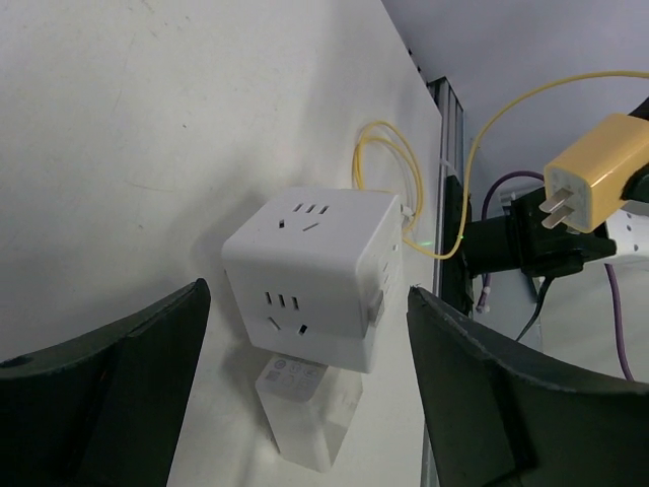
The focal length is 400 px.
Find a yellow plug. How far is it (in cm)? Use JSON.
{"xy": [586, 178], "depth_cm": 18.6}
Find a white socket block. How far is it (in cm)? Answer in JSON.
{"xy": [311, 264], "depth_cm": 14.6}
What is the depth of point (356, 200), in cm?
17.5
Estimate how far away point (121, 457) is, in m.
0.088
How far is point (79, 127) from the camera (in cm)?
15.4
